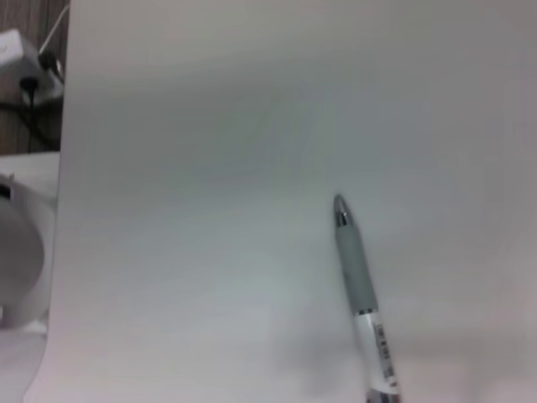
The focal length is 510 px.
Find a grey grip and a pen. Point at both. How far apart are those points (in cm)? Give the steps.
Grey grip: pixel (358, 285), depth ≈ 22.2 cm
Pen: pixel (383, 386), depth ≈ 20.6 cm
Gap across the image ≈ 3.9 cm
Depth gap = 22.2 − 20.6 = 1.6 cm
Straight-line distance = √(gap across the image² + depth gap²) = √(3.9² + 1.6²) = 4.2 cm
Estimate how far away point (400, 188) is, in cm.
24.3
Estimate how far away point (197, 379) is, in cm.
23.0
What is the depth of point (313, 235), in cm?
24.2
